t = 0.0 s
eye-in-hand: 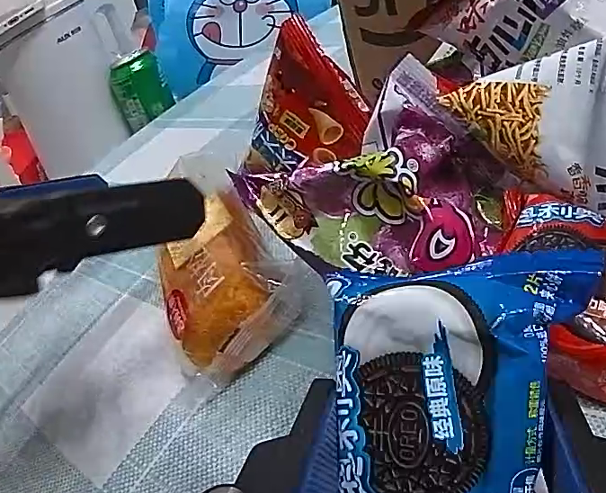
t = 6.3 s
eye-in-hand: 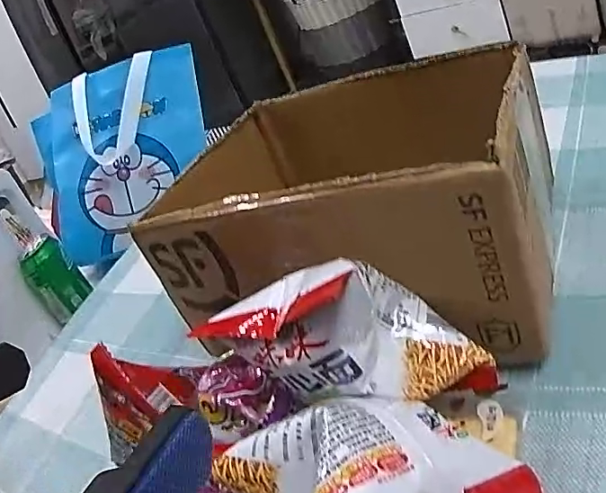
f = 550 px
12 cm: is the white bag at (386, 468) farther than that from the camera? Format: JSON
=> {"result": true}
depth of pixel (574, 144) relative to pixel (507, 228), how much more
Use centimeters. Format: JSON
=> {"result_cm": 17.5}
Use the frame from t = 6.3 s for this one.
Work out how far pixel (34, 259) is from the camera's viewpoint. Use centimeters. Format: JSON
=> {"result_cm": 65.8}
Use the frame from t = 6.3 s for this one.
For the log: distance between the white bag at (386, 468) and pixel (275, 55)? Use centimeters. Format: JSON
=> {"result_cm": 228.4}
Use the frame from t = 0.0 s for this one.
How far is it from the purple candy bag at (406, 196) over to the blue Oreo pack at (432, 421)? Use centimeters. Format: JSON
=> {"result_cm": 8.4}
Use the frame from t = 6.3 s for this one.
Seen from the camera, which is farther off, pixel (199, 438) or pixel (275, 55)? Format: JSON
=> {"result": "pixel (275, 55)"}
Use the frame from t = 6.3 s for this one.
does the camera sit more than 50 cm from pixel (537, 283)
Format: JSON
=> {"result": false}
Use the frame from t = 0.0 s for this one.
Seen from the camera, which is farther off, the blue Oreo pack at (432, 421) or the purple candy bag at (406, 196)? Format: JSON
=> {"result": "purple candy bag"}
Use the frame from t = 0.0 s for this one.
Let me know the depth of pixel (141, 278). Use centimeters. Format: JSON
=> {"result_cm": 26.9}
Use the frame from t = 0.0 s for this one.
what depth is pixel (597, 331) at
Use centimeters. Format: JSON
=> {"result_cm": 12.1}
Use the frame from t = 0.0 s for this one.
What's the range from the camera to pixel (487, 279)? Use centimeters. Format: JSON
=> {"result_cm": 9.8}
